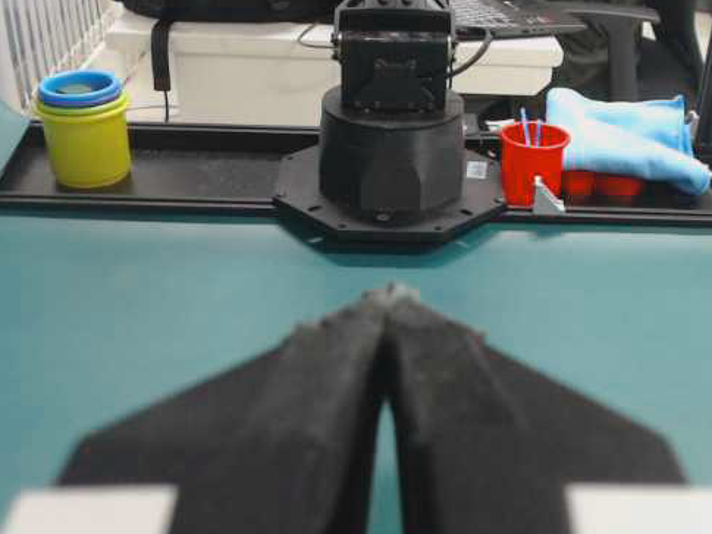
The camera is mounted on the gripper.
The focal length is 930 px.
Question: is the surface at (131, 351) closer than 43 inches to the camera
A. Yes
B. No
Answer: A. Yes

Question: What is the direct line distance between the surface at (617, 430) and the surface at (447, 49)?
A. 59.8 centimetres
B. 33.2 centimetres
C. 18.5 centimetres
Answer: A. 59.8 centimetres

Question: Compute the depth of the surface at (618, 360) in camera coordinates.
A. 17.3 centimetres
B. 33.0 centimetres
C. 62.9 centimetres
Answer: C. 62.9 centimetres

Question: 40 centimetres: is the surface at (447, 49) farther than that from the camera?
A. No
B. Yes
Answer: B. Yes

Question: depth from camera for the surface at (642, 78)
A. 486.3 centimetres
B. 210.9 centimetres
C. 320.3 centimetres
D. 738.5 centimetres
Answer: B. 210.9 centimetres

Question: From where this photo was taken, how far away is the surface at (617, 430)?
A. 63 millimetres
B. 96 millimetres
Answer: B. 96 millimetres

